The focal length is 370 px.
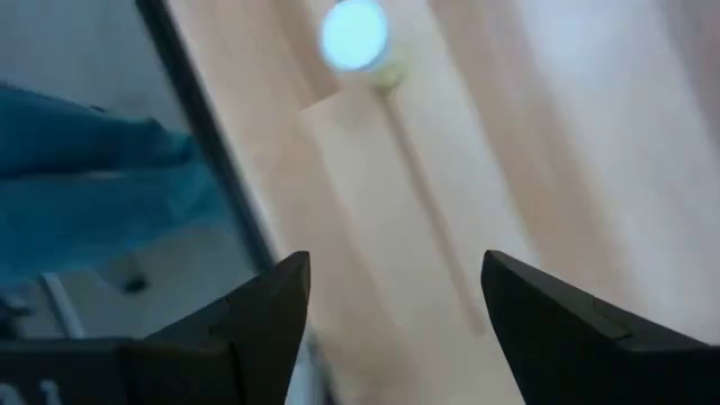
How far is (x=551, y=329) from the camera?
74 millimetres

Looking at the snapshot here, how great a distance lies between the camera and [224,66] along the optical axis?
0.726 feet

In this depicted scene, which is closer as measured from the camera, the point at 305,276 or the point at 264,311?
the point at 264,311

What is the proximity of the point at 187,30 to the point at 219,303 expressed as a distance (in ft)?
0.706

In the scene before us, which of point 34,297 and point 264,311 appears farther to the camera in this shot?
point 34,297

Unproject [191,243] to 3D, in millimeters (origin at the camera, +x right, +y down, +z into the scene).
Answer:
(-598, 121, 1257)

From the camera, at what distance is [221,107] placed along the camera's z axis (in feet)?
0.741

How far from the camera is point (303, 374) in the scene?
0.717 feet

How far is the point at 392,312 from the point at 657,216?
0.144 meters

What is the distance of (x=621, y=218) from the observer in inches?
7.05

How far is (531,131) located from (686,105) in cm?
6.6

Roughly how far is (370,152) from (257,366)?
0.154 metres

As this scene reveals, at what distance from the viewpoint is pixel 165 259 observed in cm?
130.1

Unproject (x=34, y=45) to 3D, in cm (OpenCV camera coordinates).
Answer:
(-117.8, -58.2, 129.2)

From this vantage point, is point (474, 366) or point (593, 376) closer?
point (593, 376)

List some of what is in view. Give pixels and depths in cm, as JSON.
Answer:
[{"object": "pale-blue cap", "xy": [354, 33], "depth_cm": 13.9}]

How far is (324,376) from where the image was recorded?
0.234 meters

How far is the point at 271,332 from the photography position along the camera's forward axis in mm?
74
